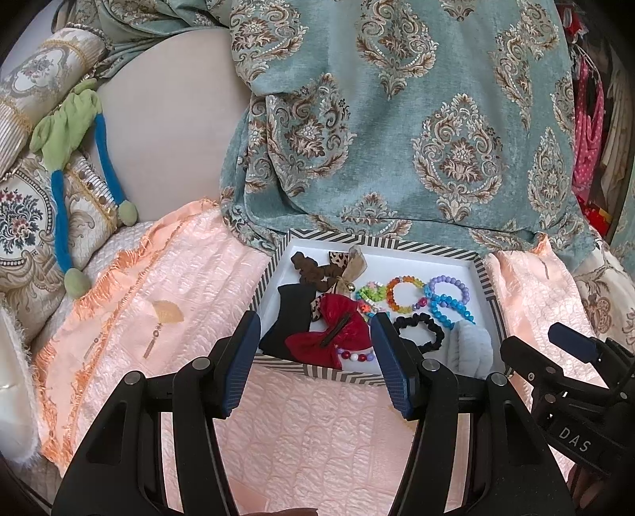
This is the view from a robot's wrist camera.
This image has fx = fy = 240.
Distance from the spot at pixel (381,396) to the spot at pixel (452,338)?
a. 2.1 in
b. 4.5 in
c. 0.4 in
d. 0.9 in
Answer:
b
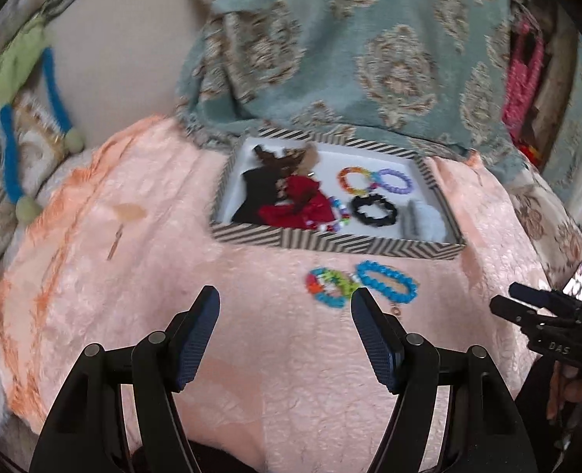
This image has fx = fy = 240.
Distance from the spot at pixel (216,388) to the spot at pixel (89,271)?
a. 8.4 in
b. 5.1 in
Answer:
a
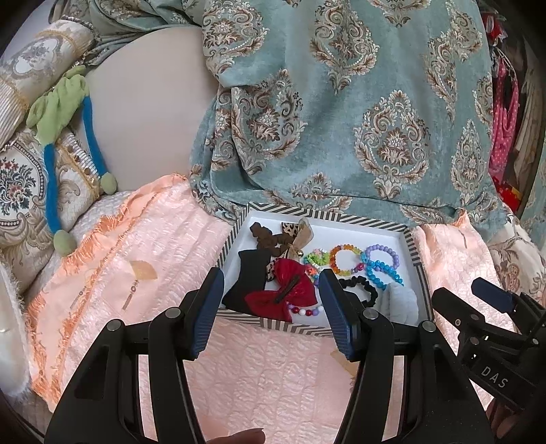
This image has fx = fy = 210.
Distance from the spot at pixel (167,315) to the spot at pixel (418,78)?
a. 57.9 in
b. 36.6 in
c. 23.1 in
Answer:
c
